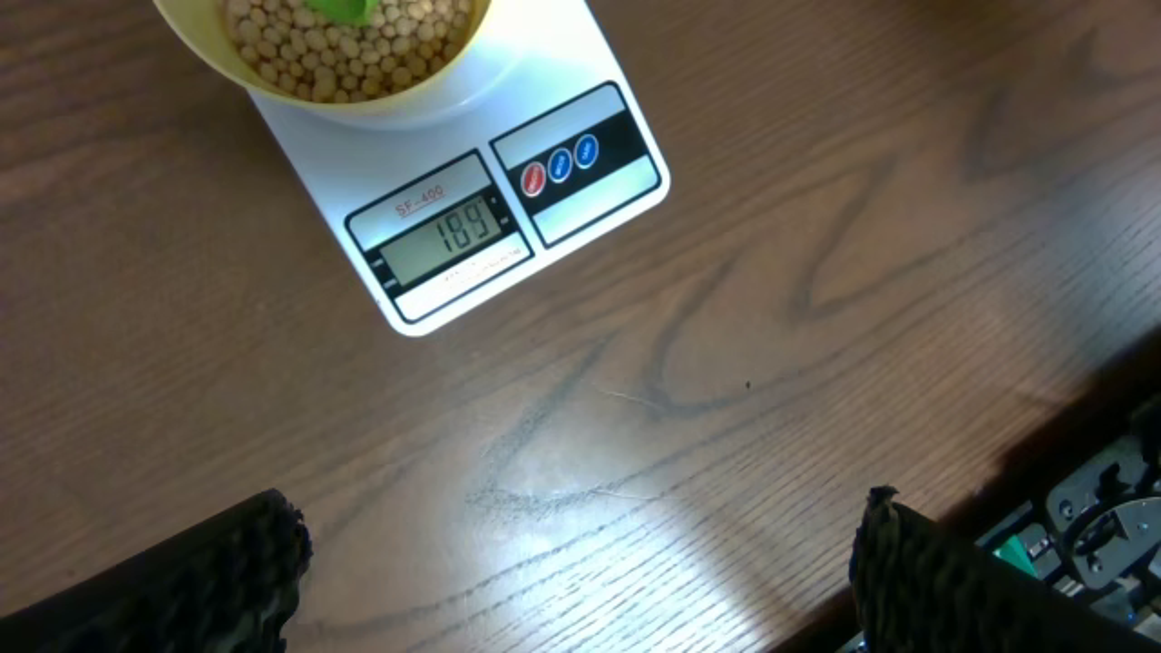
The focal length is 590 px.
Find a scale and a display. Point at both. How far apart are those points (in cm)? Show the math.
Scale: pixel (461, 200), depth ≈ 26.7 cm
Display: pixel (454, 234), depth ≈ 27.0 cm
Gap across the image ≈ 1.6 cm
Depth gap = 27.0 - 26.7 = 0.3 cm
Straight-line distance = √(gap across the image² + depth gap²) = √(1.6² + 0.3²) = 1.6 cm
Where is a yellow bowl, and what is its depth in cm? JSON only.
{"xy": [372, 116], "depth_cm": 24.2}
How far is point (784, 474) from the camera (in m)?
0.324
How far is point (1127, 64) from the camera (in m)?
0.363
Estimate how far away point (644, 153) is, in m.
0.286
